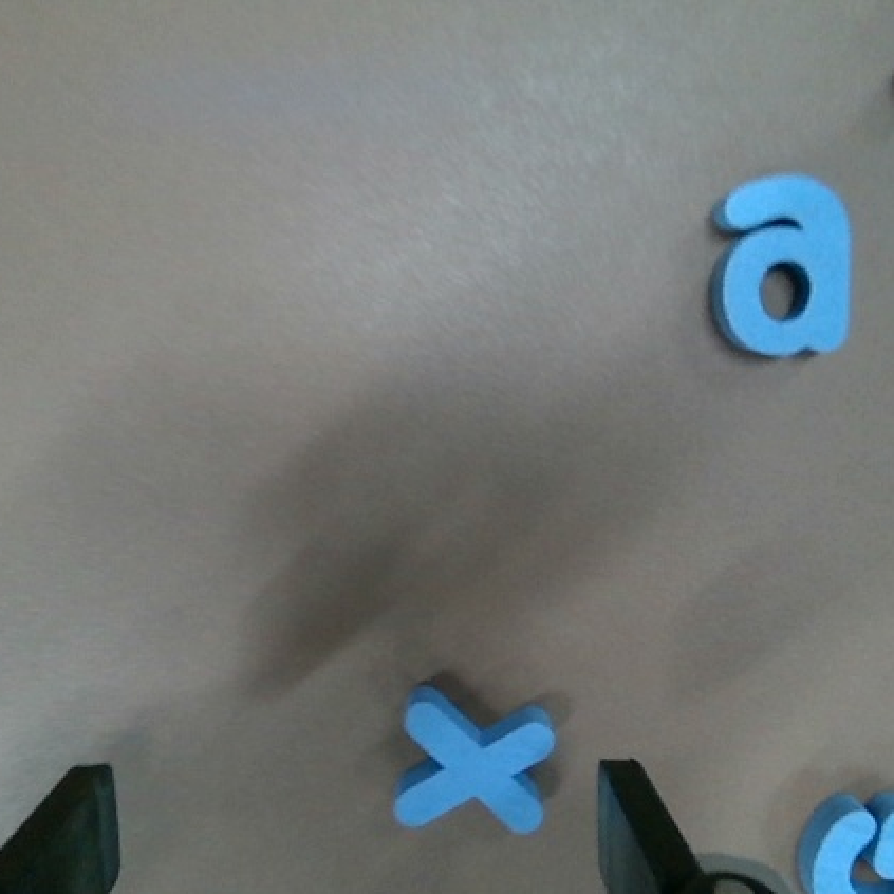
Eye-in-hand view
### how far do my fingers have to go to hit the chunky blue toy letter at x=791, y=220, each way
right: 8.2 cm, up: 10.8 cm, forward: 0.1 cm

